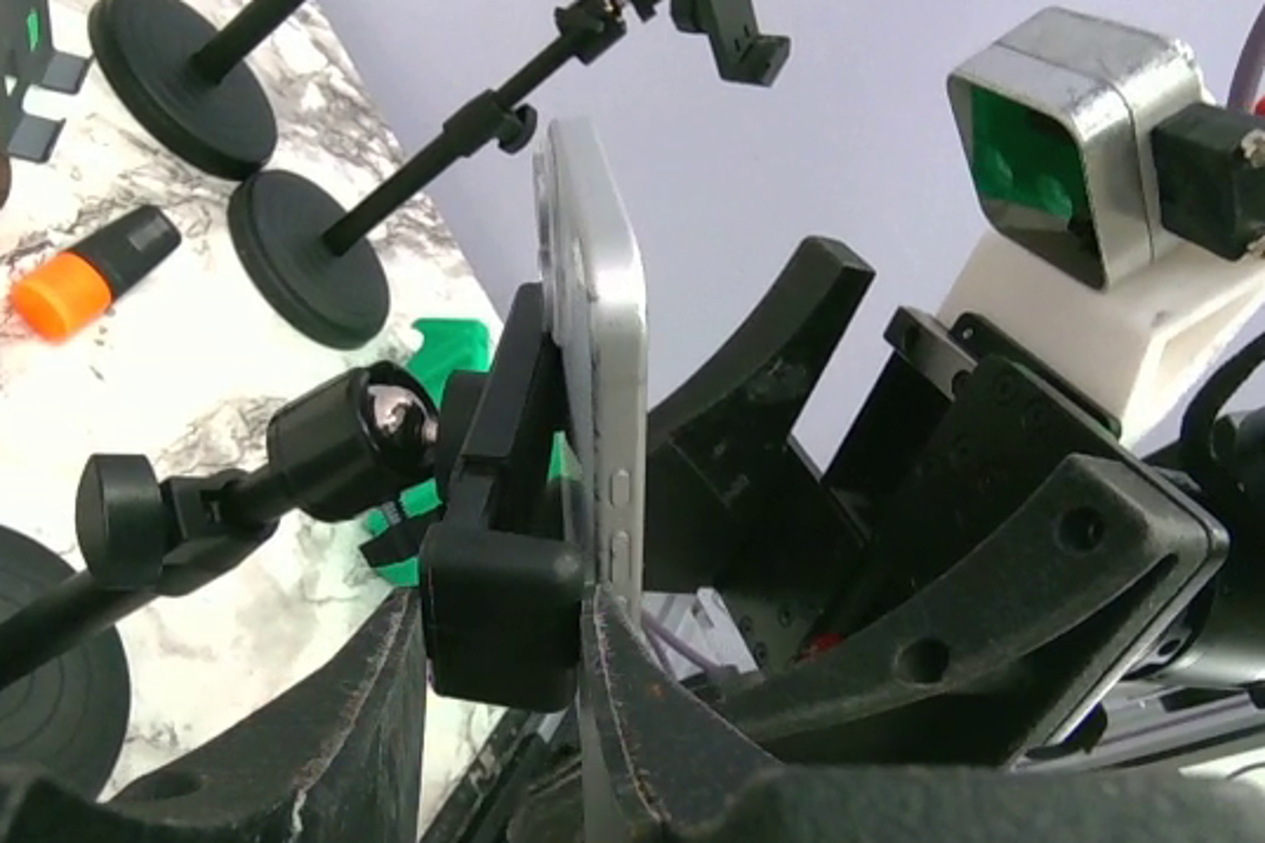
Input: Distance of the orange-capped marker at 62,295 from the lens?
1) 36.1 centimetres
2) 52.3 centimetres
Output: 1) 36.1 centimetres
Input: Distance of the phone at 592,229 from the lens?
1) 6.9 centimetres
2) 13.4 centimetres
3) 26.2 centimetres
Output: 2) 13.4 centimetres
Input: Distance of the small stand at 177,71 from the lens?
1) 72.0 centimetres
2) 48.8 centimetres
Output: 2) 48.8 centimetres
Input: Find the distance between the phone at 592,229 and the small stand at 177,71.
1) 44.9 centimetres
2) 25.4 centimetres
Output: 1) 44.9 centimetres
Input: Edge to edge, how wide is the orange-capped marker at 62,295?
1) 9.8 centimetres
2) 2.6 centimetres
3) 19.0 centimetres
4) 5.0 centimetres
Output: 2) 2.6 centimetres
